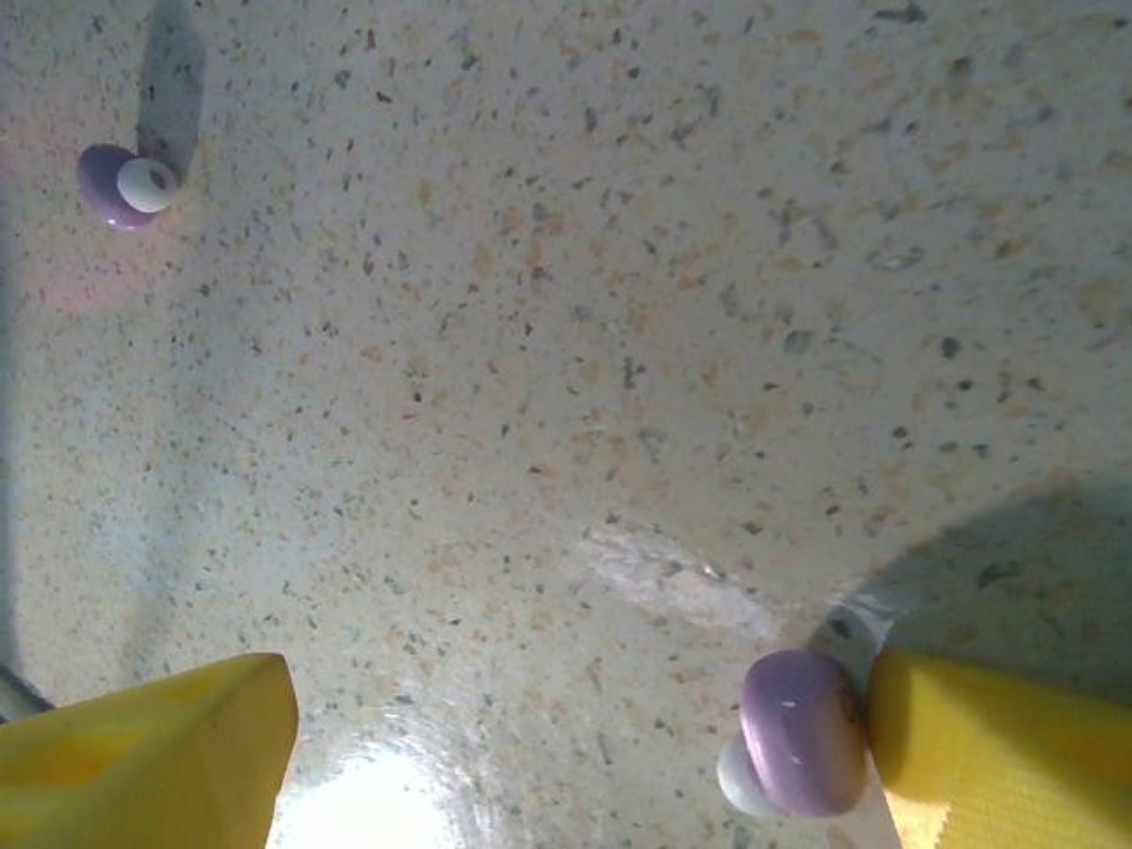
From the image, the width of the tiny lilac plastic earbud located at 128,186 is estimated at 23 millimetres.
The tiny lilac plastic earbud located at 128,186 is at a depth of 161 millimetres.
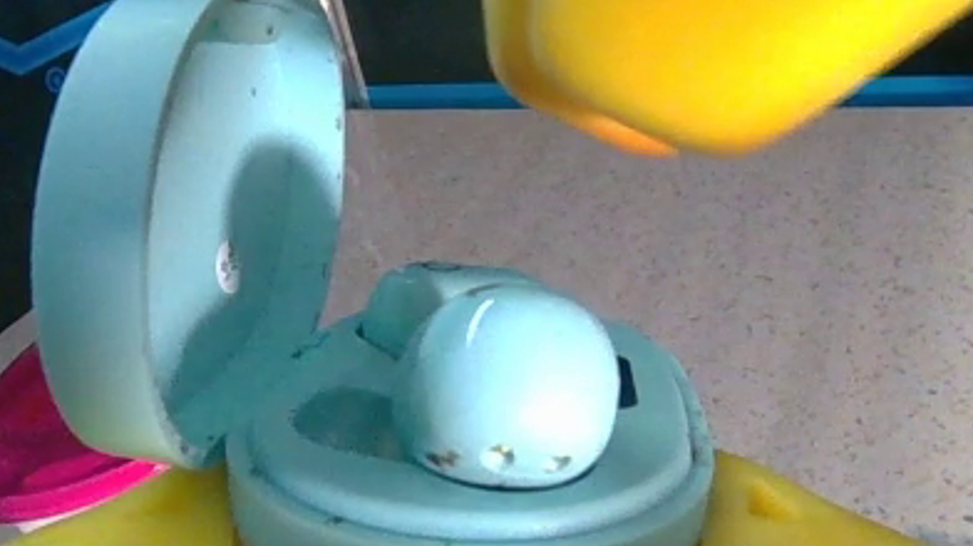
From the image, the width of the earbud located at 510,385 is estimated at 15 millimetres.
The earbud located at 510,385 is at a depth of 64 millimetres.
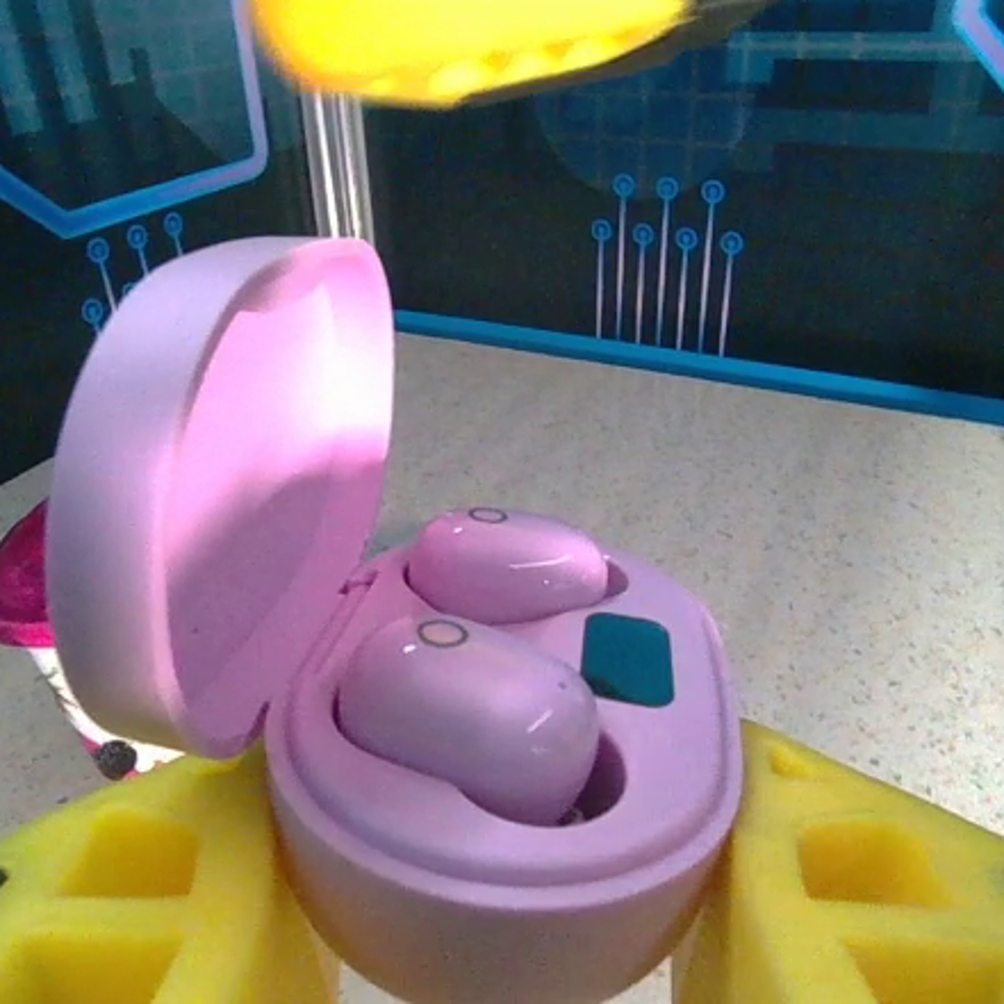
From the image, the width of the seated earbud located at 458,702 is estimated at 12 millimetres.
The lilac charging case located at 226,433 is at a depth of 80 millimetres.
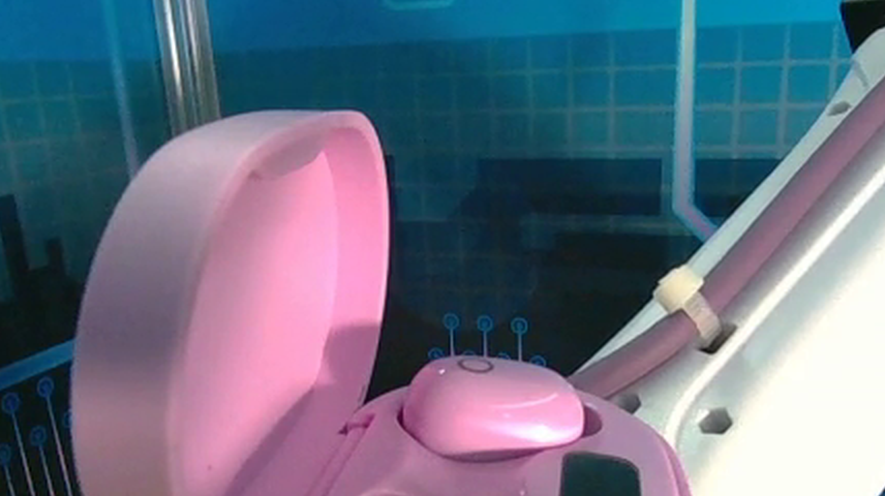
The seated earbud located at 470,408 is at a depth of 85 millimetres.
